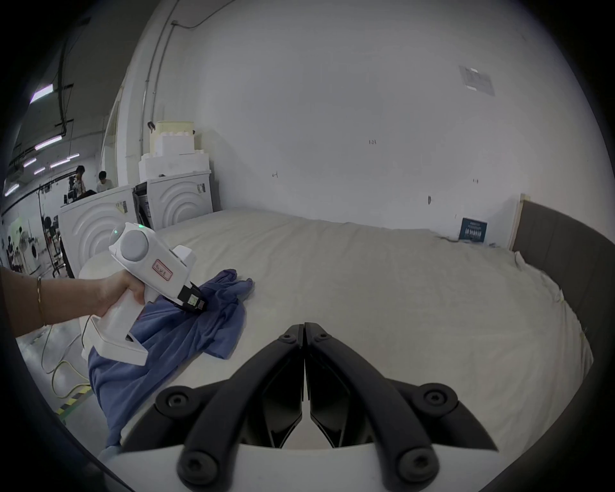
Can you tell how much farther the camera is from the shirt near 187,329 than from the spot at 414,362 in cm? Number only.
3.8
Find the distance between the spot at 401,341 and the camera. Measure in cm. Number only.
27.2
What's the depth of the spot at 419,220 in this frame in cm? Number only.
87.9
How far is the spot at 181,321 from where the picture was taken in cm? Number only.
27.8
